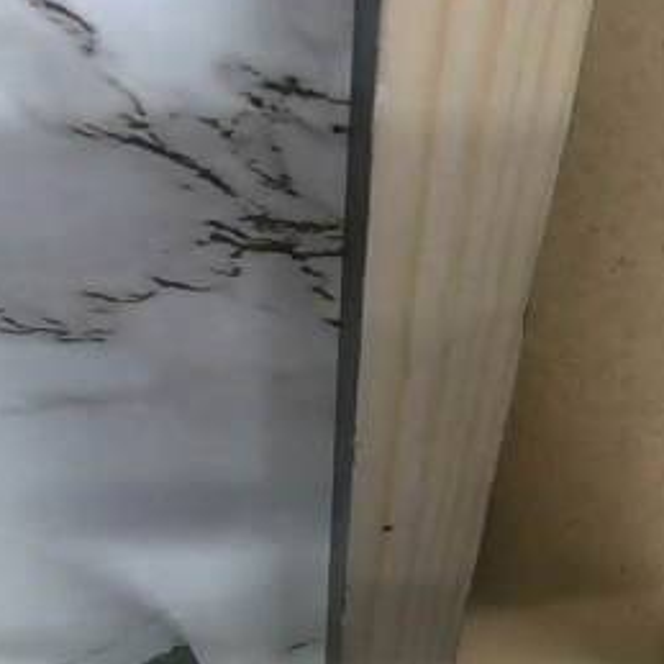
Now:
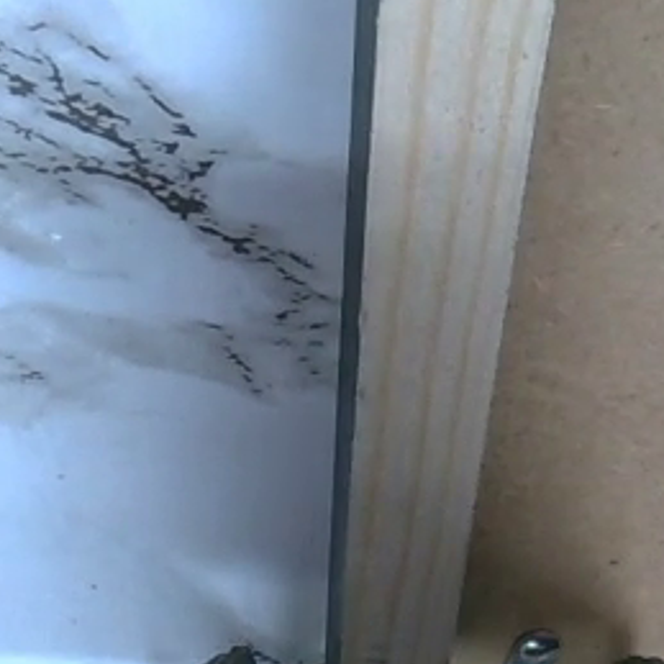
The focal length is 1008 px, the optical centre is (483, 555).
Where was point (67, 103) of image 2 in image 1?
out of view
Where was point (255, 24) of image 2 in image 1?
out of view
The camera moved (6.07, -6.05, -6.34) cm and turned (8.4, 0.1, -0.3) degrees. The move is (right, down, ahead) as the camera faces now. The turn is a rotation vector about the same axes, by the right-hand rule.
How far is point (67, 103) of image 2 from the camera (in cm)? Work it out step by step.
In image 1: out of view, so can't triangulate
Depth by eye ~ 10.0 cm
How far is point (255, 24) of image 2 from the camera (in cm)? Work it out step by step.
In image 1: out of view, so can't triangulate
Depth by eye ~ 9.8 cm
